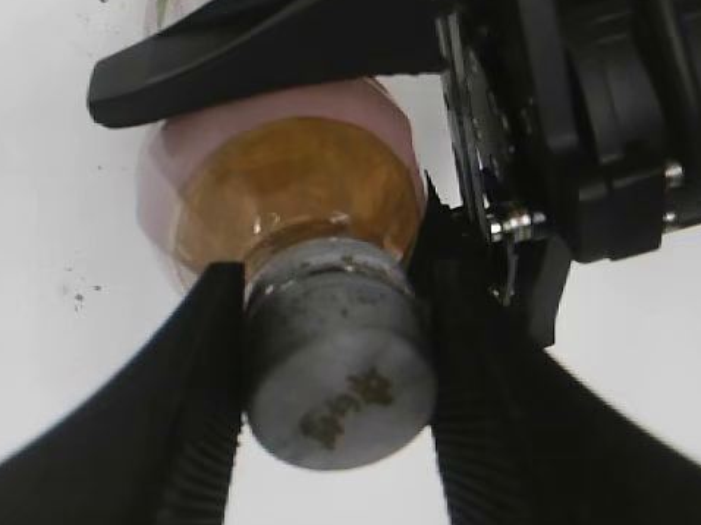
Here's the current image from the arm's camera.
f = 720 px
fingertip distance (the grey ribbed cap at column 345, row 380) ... 22 millimetres
